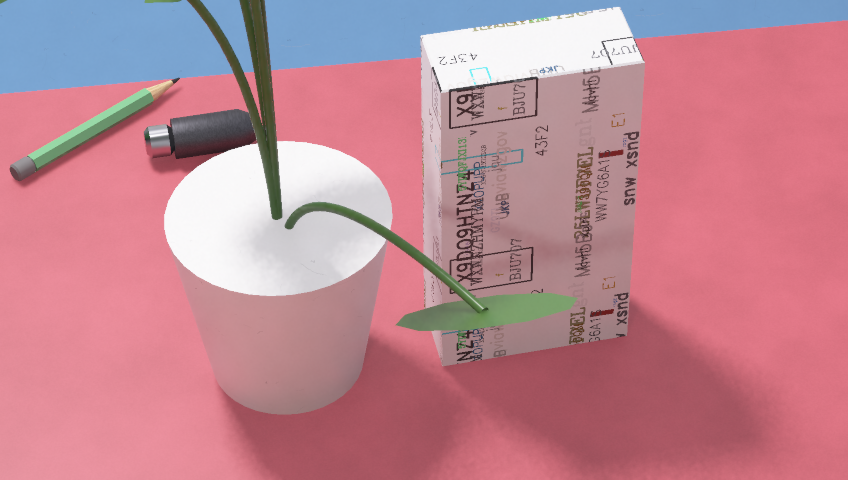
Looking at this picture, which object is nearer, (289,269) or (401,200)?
(289,269)

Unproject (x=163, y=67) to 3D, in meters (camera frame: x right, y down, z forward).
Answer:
(-0.255, -0.169, 2.421)

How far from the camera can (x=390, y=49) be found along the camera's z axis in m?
2.438

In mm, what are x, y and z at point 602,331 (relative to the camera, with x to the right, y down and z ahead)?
(82, 42, 1134)

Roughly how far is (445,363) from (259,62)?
7.51 inches

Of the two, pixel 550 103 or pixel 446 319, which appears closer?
pixel 446 319

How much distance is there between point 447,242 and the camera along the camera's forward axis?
1.075 meters

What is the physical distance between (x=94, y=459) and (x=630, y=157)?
0.883 ft

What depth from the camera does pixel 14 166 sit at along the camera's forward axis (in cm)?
121.7

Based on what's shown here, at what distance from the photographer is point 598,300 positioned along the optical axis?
1.120 m

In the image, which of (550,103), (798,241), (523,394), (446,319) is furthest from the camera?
(798,241)

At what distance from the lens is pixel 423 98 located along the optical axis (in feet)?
3.483

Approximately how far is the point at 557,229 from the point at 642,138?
17.3 cm

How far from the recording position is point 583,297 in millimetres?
1117

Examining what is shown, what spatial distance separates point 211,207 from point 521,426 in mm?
168

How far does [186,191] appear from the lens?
1084 mm

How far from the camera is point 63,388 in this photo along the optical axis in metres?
1.120
